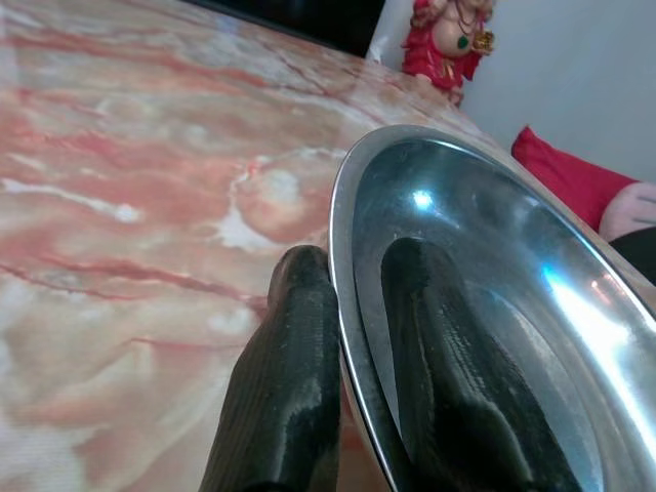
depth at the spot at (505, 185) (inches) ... 7.6
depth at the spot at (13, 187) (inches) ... 8.9
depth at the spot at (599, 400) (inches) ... 7.0
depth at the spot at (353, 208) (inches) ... 4.3
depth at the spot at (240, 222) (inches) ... 10.6
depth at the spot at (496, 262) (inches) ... 7.8
